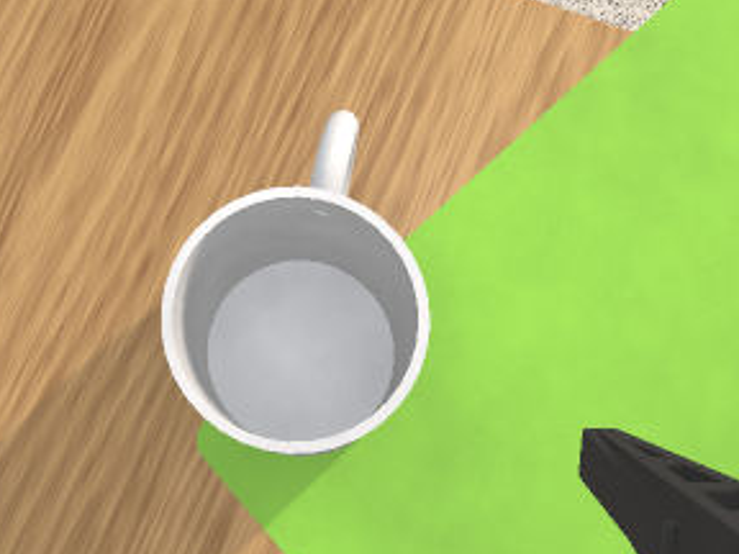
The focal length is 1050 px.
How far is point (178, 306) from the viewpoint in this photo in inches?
11.64

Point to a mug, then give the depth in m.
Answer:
(296, 311), 0.381 m

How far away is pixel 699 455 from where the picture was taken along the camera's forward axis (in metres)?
0.38

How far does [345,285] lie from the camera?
384mm

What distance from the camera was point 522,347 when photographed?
0.39 meters

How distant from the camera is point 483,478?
379mm

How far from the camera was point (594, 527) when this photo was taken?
1.240 ft

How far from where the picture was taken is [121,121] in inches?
15.56
